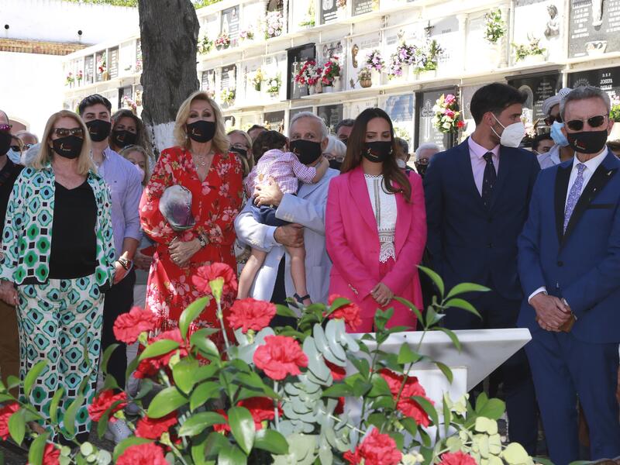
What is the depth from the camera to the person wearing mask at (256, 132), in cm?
810.2
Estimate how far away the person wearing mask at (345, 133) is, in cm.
769.5
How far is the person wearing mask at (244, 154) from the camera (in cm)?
634.0
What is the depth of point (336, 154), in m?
6.227
